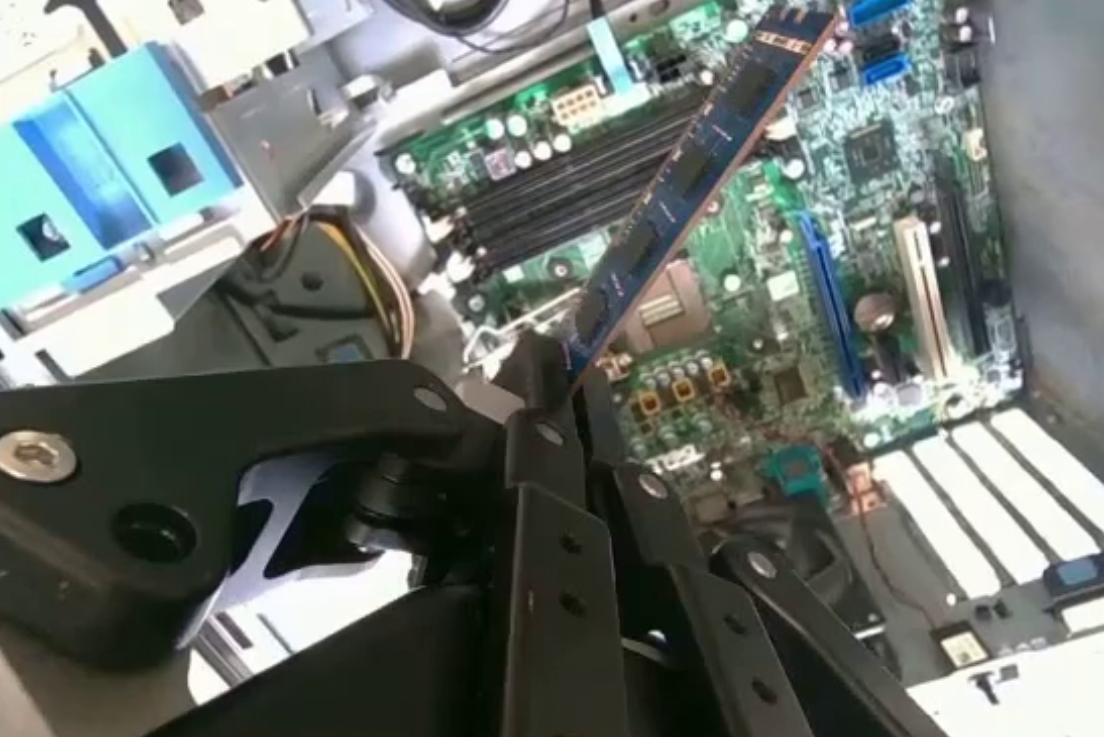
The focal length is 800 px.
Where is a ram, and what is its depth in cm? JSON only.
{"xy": [699, 174], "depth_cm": 14.0}
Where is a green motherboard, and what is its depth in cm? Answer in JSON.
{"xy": [830, 227], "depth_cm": 36.6}
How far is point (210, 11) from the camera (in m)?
0.192
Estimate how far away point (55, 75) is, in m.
0.199
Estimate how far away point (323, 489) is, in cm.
10.1
